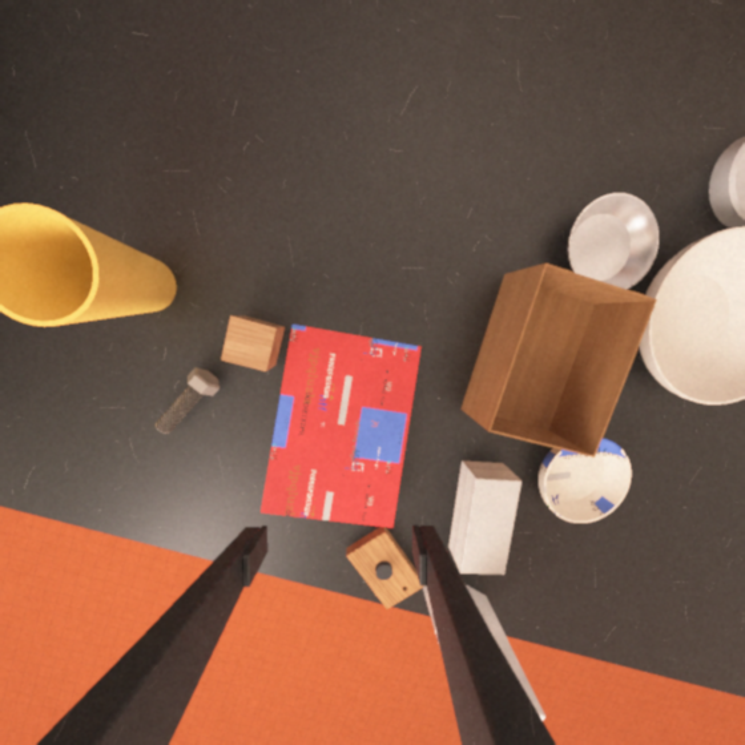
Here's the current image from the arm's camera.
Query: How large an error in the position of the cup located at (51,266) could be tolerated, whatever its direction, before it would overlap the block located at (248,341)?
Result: 6.1 cm.
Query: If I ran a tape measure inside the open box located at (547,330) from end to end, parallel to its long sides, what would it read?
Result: 14.0 cm.
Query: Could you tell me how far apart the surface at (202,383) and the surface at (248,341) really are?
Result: 6.2 cm.
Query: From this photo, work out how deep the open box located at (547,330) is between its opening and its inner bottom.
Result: 6.6 cm.
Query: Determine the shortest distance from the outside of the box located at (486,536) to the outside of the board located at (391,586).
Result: 4.6 cm.
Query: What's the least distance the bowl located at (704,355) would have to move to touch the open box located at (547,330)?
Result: 2.4 cm.
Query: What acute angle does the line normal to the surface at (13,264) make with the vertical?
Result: 85°.
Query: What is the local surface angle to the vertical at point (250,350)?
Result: 90°.
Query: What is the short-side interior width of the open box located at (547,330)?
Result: 10.0 cm.
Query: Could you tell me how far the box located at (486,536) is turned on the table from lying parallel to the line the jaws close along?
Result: 84°.
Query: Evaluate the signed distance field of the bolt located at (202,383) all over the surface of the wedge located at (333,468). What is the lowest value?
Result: 5.7 cm.
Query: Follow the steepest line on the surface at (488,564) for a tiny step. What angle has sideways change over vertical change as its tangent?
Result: 90°.
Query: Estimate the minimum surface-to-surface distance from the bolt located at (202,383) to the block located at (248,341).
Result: 3.0 cm.
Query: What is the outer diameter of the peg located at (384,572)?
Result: 1.8 cm.
